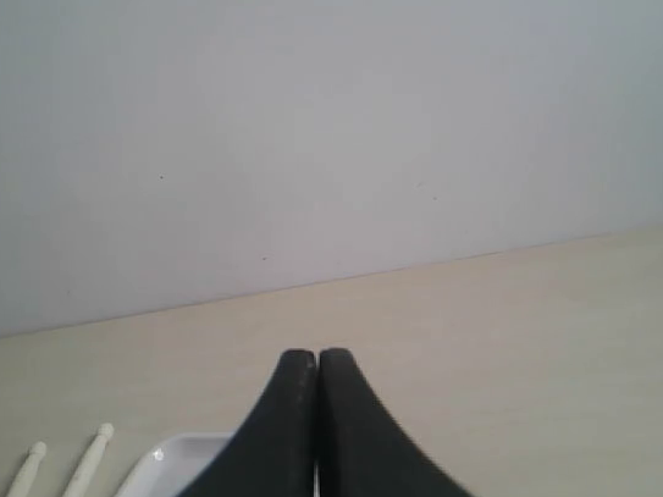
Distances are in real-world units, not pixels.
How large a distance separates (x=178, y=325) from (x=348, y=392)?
0.616m

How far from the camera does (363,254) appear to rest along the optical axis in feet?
2.306

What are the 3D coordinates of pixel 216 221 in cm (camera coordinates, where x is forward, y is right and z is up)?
(68.5, -13.2, 3.1)

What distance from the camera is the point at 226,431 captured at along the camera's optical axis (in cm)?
48.6

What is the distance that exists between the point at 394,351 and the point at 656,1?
0.417m

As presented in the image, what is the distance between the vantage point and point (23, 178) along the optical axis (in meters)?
0.662

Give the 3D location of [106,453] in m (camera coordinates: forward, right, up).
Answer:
(0.489, -0.181, -0.165)

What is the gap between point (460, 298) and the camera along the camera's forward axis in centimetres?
61.7

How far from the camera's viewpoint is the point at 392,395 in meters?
0.489

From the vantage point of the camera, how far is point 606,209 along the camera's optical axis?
679 mm

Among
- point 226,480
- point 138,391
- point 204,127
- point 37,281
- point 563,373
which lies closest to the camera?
point 226,480

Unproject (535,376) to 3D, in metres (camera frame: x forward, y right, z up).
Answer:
(0.479, 0.158, -0.099)

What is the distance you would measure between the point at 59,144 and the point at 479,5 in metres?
0.459

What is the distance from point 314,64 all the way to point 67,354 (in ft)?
1.366

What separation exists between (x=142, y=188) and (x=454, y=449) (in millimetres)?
436

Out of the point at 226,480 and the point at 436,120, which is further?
the point at 436,120

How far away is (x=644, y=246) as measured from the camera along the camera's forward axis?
650 millimetres

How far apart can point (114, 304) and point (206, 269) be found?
12.7cm

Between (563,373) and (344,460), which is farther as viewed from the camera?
(563,373)

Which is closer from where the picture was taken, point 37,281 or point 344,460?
point 344,460

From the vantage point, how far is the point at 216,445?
1.518 ft

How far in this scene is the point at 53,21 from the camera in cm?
58.9

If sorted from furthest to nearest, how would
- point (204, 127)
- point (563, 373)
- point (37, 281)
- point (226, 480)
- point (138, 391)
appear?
point (37, 281), point (204, 127), point (138, 391), point (563, 373), point (226, 480)
